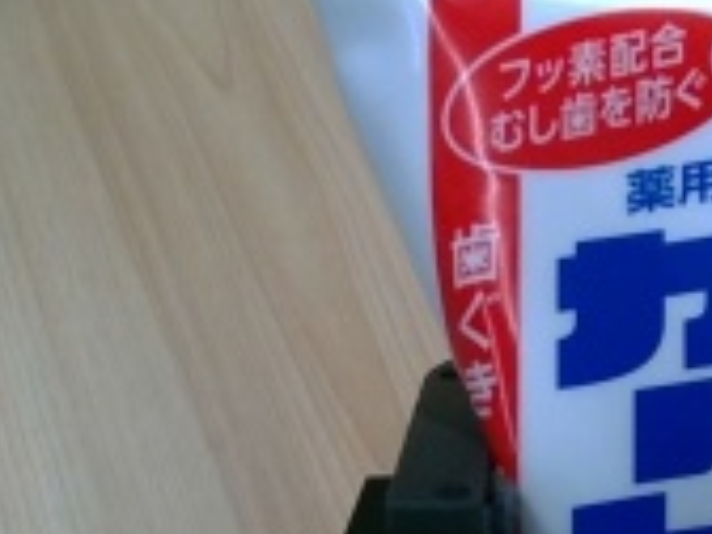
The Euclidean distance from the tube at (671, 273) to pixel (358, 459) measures 161 mm.
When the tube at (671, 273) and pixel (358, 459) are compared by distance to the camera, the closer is the tube at (671, 273).
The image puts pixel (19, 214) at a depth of 277 mm.
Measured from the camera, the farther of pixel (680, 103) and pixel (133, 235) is pixel (133, 235).
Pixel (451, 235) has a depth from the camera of 74 mm.
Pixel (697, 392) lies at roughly 72 mm from the camera.
